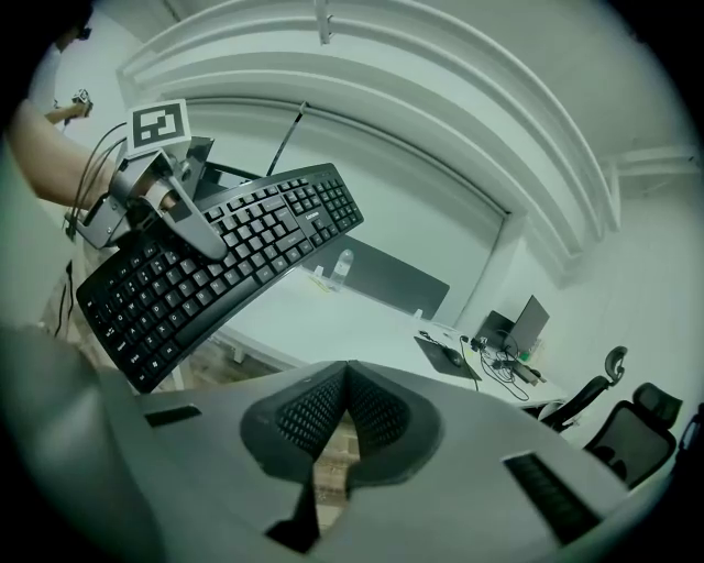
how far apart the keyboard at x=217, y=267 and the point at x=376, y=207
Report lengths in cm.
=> 104.1 cm
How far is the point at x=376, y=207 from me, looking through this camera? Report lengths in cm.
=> 103.5 cm
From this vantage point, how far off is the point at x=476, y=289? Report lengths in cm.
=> 114.4 cm
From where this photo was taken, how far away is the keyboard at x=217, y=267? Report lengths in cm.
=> 15.9 cm
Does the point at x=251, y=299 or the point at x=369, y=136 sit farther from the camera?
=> The point at x=369, y=136
